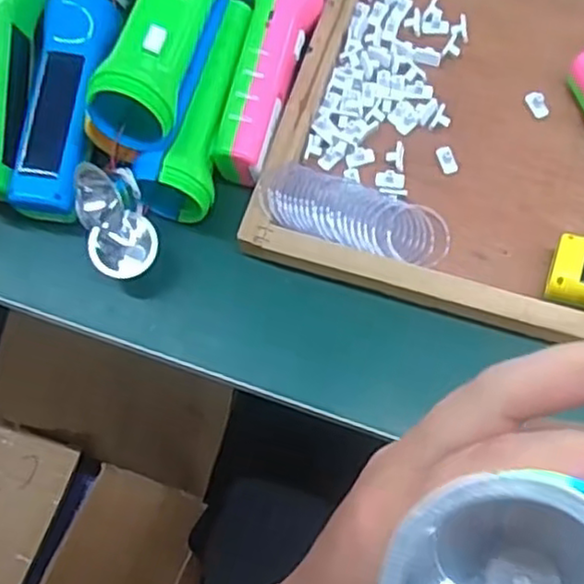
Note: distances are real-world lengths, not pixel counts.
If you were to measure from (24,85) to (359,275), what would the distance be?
265mm

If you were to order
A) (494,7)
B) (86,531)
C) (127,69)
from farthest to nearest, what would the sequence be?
(86,531) → (494,7) → (127,69)

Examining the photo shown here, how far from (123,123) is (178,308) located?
120 mm

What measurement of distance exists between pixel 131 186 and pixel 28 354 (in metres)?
0.497

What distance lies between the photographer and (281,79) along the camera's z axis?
49.4 centimetres

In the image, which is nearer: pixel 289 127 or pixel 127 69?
pixel 127 69

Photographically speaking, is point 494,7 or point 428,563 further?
point 494,7

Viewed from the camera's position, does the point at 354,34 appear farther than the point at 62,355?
No

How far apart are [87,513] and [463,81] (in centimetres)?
58.2

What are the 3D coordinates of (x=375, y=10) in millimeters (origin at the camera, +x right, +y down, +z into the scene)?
(66, -206, 536)

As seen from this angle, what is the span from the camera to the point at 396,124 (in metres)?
0.499

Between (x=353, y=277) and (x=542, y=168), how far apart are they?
6.25 inches

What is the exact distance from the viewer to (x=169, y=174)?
0.456 metres

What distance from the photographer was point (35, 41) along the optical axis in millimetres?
517

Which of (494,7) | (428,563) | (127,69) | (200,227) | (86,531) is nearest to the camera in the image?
(428,563)

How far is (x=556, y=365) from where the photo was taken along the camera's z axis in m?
0.151

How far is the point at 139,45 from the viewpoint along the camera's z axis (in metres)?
0.447

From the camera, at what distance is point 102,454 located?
87.4 cm

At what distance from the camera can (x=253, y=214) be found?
466 millimetres

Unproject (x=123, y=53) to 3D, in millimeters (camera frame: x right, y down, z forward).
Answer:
(-97, -138, 441)

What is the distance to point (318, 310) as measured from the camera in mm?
459

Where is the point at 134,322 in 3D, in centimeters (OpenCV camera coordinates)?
(-10.6, 2.4, 47.4)

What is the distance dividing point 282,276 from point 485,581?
354 millimetres
